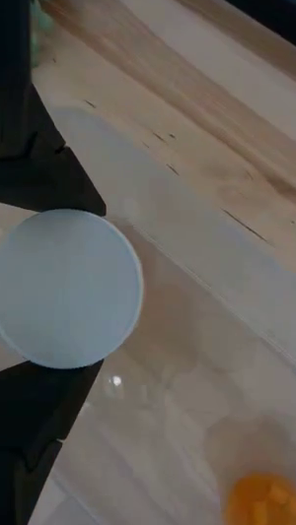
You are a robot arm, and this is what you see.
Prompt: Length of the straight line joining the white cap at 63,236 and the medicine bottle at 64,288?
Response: around 1.5 centimeters

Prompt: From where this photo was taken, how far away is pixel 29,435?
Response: around 6.3 centimeters

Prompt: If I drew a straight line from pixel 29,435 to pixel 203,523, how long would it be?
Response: around 12.2 centimeters

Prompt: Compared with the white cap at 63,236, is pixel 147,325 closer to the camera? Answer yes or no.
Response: no

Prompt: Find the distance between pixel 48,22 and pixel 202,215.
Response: around 13.7 centimeters

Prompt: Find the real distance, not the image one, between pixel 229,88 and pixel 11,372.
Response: around 16.2 centimeters

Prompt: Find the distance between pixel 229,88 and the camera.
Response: around 16.2 centimeters

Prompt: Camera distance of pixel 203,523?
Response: around 14.1 centimeters

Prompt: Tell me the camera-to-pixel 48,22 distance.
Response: around 17.1 centimeters

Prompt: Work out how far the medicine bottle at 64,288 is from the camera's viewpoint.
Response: around 9.0 centimeters

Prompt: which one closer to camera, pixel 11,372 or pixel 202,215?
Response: pixel 11,372

